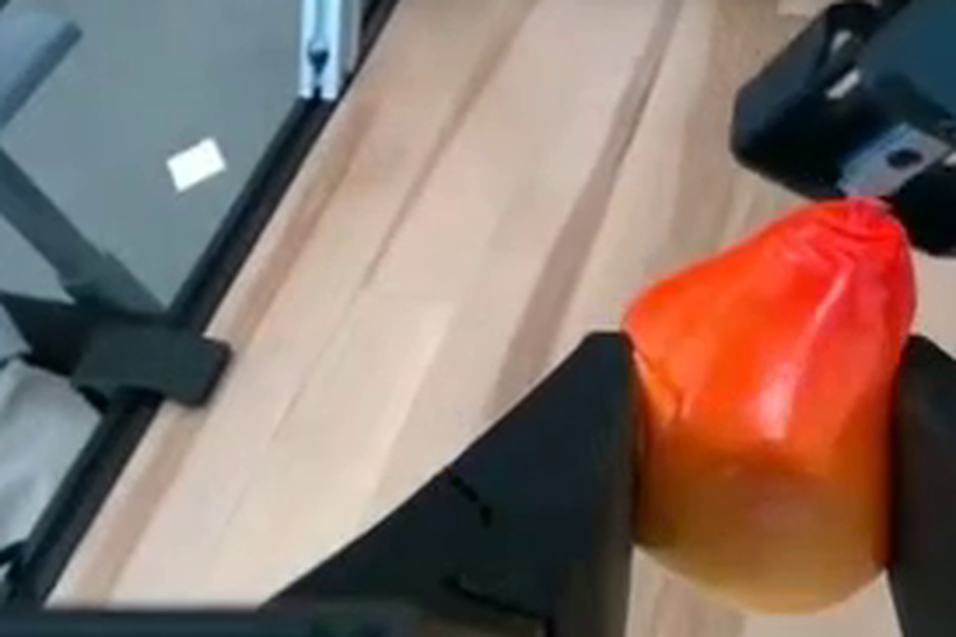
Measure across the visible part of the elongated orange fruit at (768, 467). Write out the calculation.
Physical span ≈ 3.3 cm
Endpoints: (768, 229), (768, 610)
Apparent span = 610 - 229 = 381 px
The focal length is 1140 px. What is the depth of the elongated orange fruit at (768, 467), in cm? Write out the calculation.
Depth = focal length × physical span / apparent span = 1140 × 3.3 / 381 = 9.9 cm
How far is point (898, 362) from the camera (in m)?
0.098
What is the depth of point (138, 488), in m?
0.402
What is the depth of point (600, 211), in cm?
45.0
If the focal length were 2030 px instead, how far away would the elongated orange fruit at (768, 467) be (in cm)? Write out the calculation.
Depth = focal length × physical span / apparent span = 2030 × 3.3 / 381 = 17.6 cm
